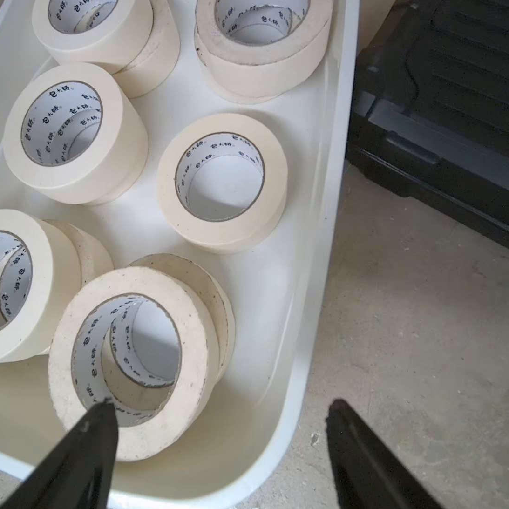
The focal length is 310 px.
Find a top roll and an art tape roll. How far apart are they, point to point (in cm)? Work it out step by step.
Top roll: pixel (263, 9), depth ≈ 31.3 cm
Art tape roll: pixel (84, 36), depth ≈ 29.7 cm
Gap in the image plane ≈ 17.6 cm
Depth gap = 31.3 - 29.7 = 1.6 cm
Straight-line distance = sqrt(gap in the image plane^2 + depth gap^2) = sqrt(17.6^2 + 1.6^2) = 17.7 cm
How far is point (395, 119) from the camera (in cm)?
22.0
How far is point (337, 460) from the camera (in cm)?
8.7
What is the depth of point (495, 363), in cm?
23.5
